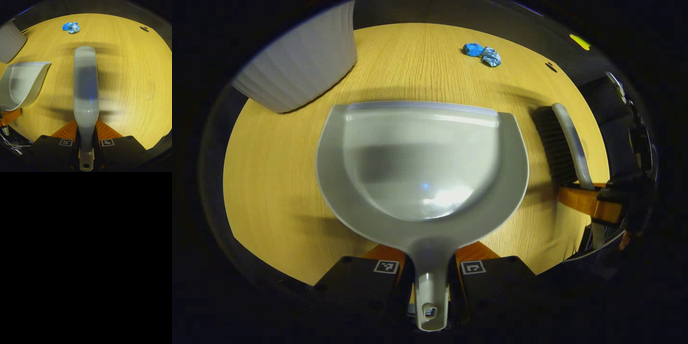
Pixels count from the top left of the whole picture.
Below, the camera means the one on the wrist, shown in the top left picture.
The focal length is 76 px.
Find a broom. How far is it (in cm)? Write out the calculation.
Position in the image: (86, 83)
Edges: (73, 109), (98, 108)
Apparent size = √((98 - 73)² + (109 - 108)²) = 25 px
Actual size ≈ 3.5 cm
Distance = focal length × actual size / apparent size = 76 × 3.5 / 25 = 10.6 cm
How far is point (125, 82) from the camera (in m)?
0.143
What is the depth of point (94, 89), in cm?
10.5
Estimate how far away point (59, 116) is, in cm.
14.9
